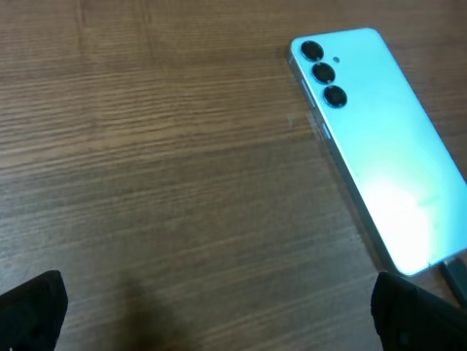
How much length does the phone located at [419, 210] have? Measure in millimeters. 146 millimeters
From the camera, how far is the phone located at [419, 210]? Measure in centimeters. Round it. 17 centimeters
